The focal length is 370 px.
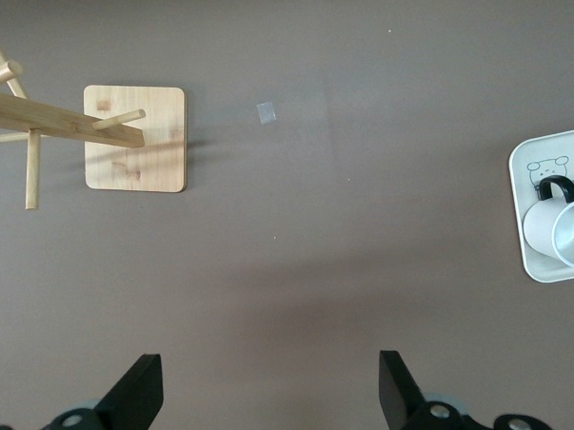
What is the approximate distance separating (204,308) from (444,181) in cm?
43.1

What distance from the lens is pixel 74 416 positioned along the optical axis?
10.4 cm

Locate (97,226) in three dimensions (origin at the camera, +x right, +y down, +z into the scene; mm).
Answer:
(-311, 20, 609)

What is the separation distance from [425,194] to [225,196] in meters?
0.309

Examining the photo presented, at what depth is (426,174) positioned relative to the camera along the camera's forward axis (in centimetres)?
55.5

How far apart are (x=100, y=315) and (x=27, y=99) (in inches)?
15.94

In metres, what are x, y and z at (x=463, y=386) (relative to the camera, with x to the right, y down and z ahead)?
(0.285, 0.278, 0.581)

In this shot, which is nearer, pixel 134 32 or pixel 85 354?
pixel 134 32

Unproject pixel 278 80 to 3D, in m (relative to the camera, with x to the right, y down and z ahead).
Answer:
(-0.013, -0.204, 0.561)

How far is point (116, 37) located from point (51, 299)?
442mm

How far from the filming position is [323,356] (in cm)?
59.6

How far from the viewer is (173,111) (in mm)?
571

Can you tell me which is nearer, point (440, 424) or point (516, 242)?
point (440, 424)

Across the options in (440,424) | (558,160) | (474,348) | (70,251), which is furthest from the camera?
(70,251)

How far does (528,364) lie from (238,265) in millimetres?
489

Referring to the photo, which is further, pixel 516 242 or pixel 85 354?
pixel 85 354

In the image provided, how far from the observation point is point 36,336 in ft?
2.095

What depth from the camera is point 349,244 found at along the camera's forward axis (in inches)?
22.66

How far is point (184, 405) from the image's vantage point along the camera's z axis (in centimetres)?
62.7

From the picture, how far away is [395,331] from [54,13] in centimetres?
73.0

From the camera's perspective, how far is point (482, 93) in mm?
537

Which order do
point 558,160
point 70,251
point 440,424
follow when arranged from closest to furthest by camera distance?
point 440,424 → point 558,160 → point 70,251

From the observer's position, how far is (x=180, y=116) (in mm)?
571
